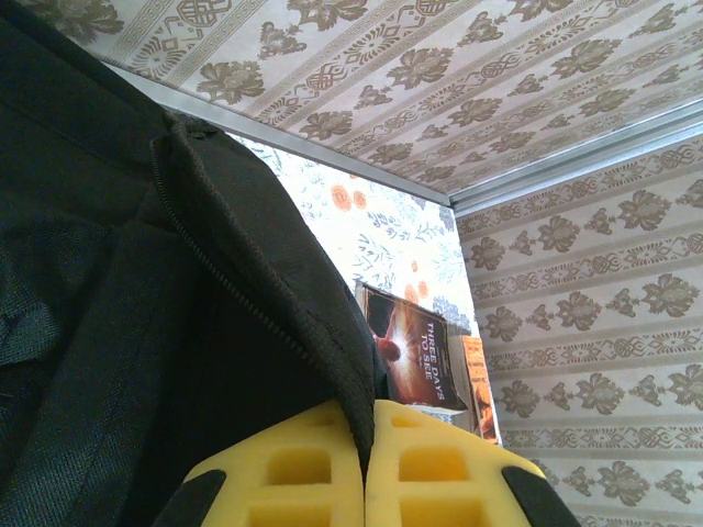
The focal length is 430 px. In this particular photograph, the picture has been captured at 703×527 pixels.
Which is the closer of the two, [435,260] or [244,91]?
[244,91]

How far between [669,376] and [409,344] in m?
0.430

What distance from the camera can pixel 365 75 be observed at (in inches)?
17.64

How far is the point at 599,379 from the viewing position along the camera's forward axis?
0.715 metres

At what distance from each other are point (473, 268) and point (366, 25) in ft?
1.919

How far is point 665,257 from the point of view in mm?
669

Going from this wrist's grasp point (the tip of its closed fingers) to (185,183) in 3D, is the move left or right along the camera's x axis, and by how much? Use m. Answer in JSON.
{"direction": "left", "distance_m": 0.036}

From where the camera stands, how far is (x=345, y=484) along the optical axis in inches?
2.37

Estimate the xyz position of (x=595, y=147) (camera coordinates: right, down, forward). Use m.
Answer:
(0.406, -0.197, 0.717)

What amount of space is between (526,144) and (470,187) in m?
0.171

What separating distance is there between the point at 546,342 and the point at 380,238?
1.301 ft

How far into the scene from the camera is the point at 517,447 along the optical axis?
0.791m

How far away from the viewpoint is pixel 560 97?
0.559m

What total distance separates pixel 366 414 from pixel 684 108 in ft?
2.615

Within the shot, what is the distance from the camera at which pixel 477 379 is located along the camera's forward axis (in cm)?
66.8

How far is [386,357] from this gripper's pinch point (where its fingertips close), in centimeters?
43.6

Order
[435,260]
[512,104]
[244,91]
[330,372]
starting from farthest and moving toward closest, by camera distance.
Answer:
[435,260], [512,104], [244,91], [330,372]

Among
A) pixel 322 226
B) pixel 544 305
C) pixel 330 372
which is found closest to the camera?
pixel 330 372

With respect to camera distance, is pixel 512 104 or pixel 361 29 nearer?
pixel 361 29

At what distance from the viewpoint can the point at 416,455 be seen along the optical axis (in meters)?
0.071

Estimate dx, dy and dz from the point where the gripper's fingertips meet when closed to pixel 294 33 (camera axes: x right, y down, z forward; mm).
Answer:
(-55, -238, 281)

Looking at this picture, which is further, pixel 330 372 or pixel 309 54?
pixel 309 54

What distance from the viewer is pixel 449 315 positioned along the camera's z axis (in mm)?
704

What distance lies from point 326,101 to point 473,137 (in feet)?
0.855

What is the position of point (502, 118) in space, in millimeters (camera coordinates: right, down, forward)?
(204, -203, 591)

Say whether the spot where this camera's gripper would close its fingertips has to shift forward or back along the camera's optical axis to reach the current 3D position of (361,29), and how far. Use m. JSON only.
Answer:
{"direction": "forward", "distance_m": 0.290}

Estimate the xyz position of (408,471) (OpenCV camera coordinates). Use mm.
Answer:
(9, 34, 70)
